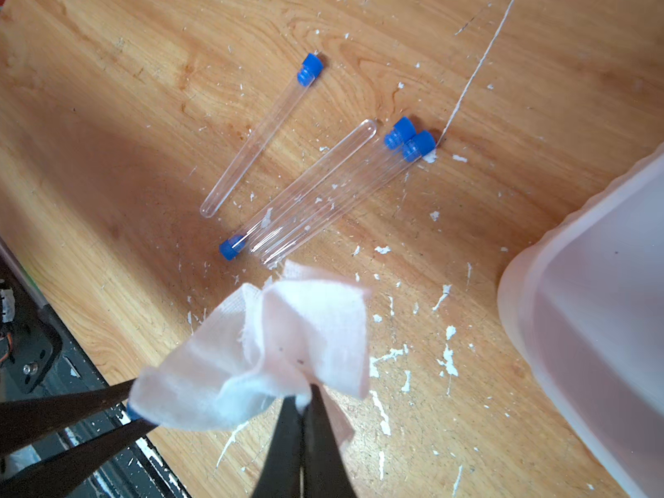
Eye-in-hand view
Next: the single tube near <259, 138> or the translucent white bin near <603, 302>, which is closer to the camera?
The translucent white bin
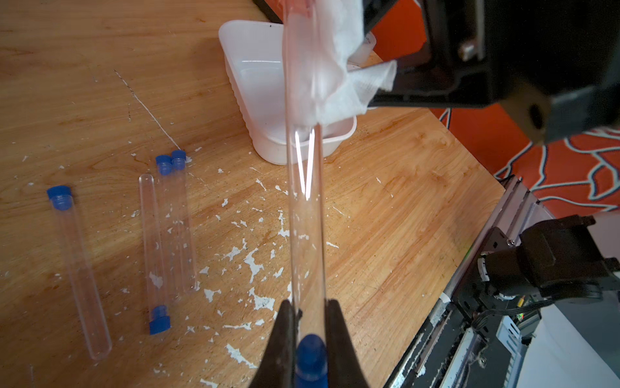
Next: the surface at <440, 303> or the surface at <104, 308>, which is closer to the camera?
The surface at <104, 308>
